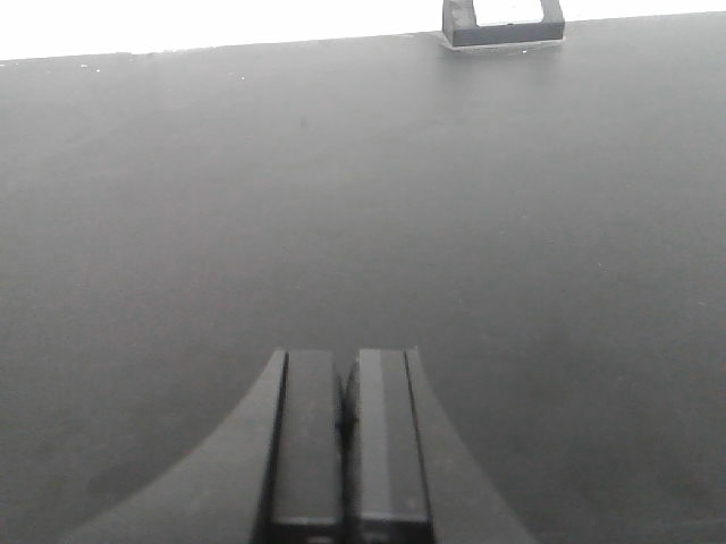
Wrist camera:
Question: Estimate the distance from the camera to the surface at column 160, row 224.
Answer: About 420 mm.

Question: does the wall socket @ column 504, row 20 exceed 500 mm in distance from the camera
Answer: Yes.

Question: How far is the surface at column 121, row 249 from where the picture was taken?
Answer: About 401 mm.

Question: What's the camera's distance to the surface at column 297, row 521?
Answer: About 74 mm.

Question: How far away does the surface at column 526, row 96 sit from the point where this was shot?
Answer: About 594 mm.

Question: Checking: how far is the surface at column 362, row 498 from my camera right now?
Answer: About 75 mm.

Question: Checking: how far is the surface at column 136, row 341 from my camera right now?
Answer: About 318 mm.

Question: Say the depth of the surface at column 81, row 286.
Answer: About 368 mm.

